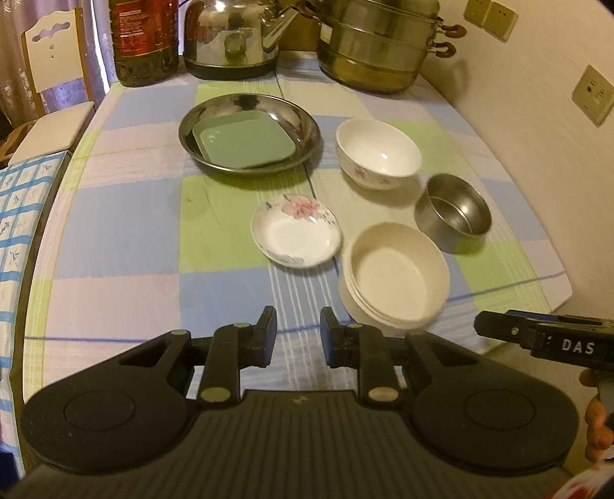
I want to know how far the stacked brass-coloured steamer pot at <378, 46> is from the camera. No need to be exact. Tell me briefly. Around 46 cm.
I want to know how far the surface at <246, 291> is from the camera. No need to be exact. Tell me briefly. Around 29 cm.
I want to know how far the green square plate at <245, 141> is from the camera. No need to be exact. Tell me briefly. Around 41 cm.
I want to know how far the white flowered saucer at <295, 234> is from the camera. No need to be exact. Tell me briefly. Around 34 cm.
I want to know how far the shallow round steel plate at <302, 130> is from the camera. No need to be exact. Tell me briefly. Around 42 cm.
